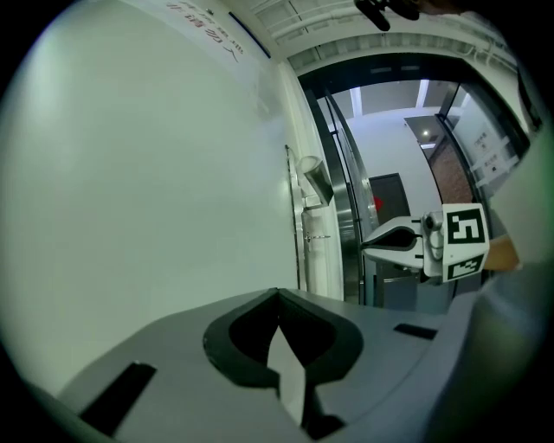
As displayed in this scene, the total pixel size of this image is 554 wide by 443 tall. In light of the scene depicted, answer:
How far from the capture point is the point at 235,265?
4.23 inches

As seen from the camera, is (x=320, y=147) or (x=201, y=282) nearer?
(x=201, y=282)

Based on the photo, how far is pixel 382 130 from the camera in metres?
2.556

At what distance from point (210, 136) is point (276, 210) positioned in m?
0.120

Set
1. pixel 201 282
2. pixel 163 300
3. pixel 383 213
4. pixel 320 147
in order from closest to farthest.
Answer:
pixel 163 300, pixel 201 282, pixel 320 147, pixel 383 213

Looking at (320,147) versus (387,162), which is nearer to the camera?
(320,147)

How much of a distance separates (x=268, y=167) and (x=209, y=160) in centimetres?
10.0

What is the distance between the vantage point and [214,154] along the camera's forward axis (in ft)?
0.336

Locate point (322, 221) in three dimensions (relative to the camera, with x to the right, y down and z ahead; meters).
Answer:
(0.108, 0.000, 0.291)

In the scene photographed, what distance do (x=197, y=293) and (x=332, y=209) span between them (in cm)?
35.2

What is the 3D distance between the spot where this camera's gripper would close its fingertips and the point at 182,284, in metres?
0.080

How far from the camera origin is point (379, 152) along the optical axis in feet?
8.514

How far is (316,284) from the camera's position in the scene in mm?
254

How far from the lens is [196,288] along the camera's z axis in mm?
73

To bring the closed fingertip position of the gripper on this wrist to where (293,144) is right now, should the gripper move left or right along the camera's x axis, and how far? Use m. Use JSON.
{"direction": "right", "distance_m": 0.040}

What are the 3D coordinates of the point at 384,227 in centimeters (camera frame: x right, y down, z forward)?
(19.2, 1.1, 19.0)

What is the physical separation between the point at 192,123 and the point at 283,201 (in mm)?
156

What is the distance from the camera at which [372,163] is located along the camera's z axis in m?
2.675

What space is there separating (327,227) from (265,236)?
0.203m

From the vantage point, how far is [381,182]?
254.0 cm

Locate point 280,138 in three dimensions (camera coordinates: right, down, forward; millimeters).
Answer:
(11, -173, 242)

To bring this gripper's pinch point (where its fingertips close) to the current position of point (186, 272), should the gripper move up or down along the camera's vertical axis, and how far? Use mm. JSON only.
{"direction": "up", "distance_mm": 21}

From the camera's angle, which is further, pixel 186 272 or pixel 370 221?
pixel 370 221

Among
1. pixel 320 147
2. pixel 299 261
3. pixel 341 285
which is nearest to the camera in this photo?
pixel 299 261

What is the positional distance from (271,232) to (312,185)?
8.1cm

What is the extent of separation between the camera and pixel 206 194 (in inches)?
3.65

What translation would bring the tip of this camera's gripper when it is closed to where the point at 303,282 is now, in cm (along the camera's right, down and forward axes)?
(3.9, 4.9, 9.7)
